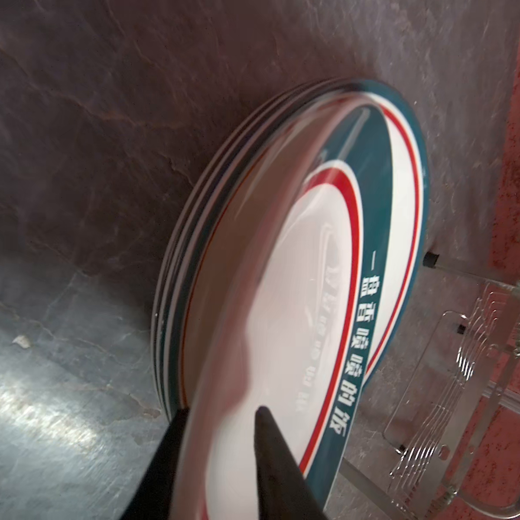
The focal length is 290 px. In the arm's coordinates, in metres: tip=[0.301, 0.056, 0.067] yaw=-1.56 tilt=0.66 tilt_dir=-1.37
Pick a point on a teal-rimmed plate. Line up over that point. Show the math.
Teal-rimmed plate: pixel (391, 203)
Where the gripper would land: (152, 339)
Offset right in the image ≈ 0.138 m
Offset up in the image ≈ 0.050 m
Image right, in the arm's axes = (cos(yaw), sin(yaw)) = (cos(-1.56), sin(-1.56)) = (0.011, -1.000)
Image up, in the arm's axes = (-sin(yaw), cos(yaw)) = (1.000, 0.011)
Move = offset right × image right + offset up × image up = 0.138 × (0.011, -1.000) + 0.050 × (1.000, 0.011) = (0.052, -0.137) m
Target = tip + move = (0.301, 0.056) + (0.052, -0.137) = (0.353, -0.081) m
Length of the move = √(0.052² + (-0.137)²) = 0.147 m
Already lined up (within 0.02 m)? 0.147 ≥ 0.02, so no
